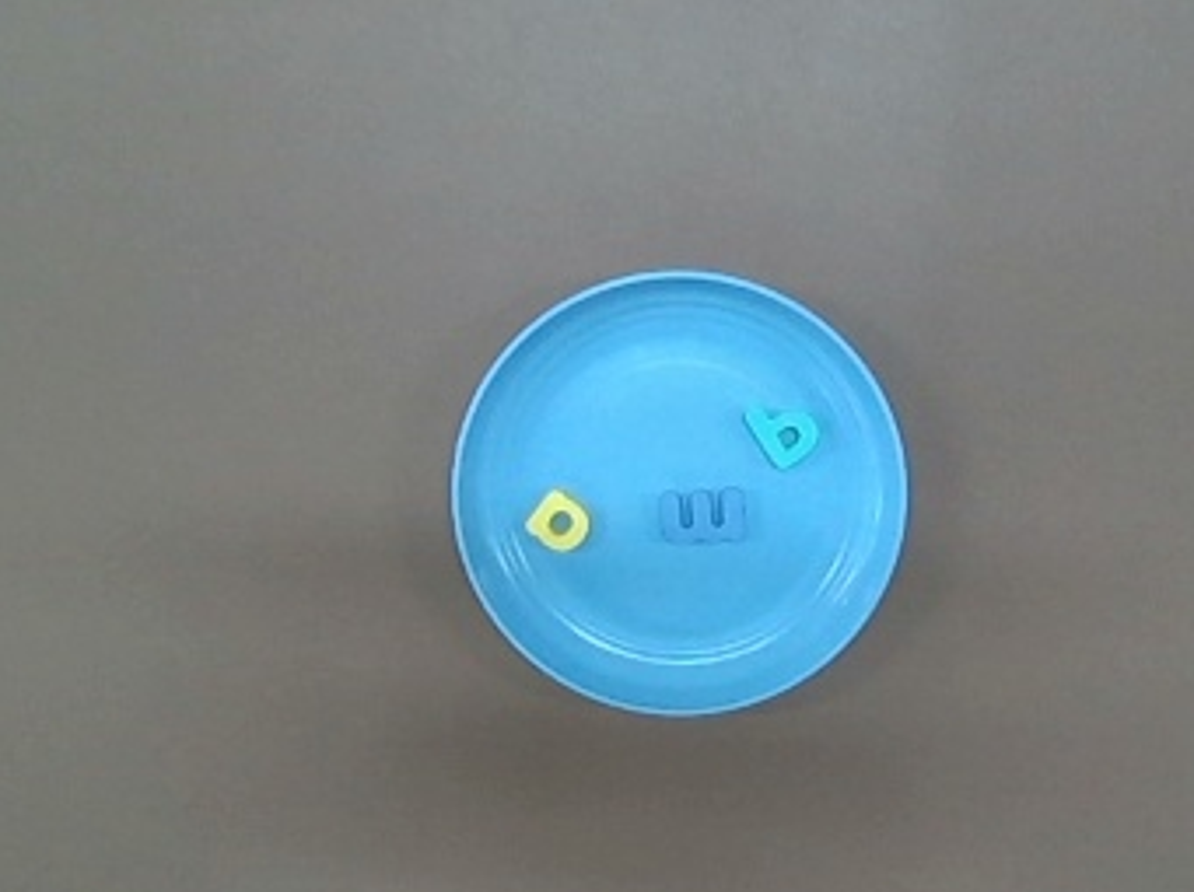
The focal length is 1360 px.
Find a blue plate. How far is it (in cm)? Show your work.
Location: (677, 452)
Edges: (453, 493), (905, 493)
Size in the image = 905 − 453 = 452 px
True size ≈ 19.7 cm
Depth = focal length × true size / size in the image = 1360 × 19.7 / 452 = 59.3 cm
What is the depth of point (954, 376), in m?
0.607
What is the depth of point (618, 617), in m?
0.623
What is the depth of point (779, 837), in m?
0.653
